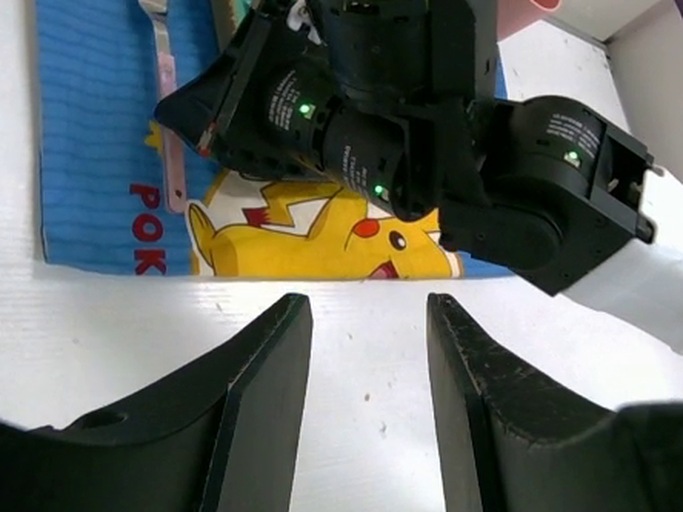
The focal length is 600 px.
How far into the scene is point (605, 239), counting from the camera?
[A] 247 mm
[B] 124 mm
A

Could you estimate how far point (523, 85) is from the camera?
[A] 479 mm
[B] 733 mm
B

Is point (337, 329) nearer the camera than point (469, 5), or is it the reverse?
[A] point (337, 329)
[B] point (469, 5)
B

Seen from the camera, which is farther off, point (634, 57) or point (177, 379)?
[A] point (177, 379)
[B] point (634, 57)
B

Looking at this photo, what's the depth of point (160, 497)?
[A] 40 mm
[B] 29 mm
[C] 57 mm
C

